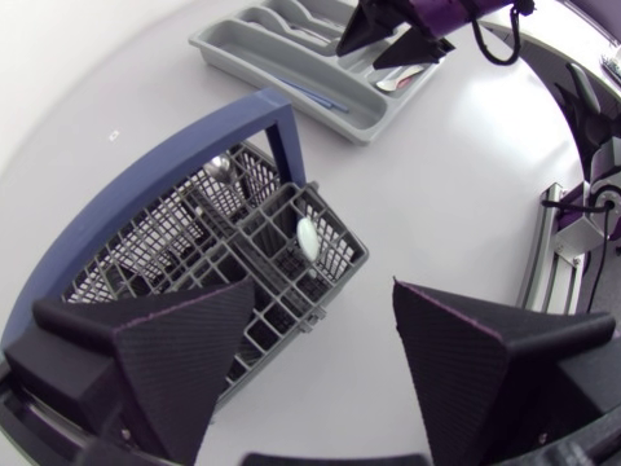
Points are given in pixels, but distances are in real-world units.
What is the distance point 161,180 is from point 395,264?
26.4 cm

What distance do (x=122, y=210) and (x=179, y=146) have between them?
3.3cm

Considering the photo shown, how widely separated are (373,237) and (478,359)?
0.28 m

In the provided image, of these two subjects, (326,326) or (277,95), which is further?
(326,326)

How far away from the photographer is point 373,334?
0.926 feet

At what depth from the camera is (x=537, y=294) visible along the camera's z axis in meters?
0.25

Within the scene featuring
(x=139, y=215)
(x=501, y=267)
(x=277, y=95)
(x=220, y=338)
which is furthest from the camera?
(x=501, y=267)

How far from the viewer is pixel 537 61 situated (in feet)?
2.89

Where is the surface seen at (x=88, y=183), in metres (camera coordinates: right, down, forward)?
(-0.334, -0.066, 0.342)

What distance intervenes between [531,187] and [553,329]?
1.442ft

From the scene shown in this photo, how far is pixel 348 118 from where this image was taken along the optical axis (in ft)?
1.26

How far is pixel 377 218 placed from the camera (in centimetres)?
32.9

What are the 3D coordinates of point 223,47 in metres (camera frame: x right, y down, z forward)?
(-0.167, -0.332, 0.440)

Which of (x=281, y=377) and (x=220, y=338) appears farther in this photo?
(x=281, y=377)

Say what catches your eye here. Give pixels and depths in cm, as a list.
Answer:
- white spoon (308, 233): 16.1 cm

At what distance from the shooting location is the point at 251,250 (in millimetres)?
183

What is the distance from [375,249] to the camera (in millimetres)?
316

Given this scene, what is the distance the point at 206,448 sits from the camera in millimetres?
232
